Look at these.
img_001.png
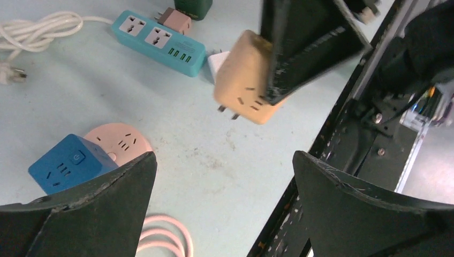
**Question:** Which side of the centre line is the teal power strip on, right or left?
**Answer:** Left.

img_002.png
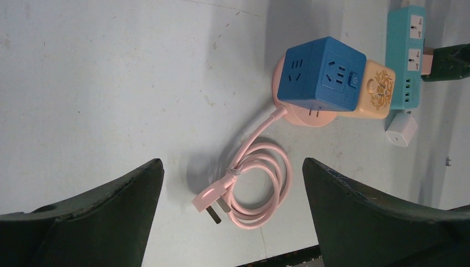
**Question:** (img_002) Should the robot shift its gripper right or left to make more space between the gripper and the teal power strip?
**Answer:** Left.

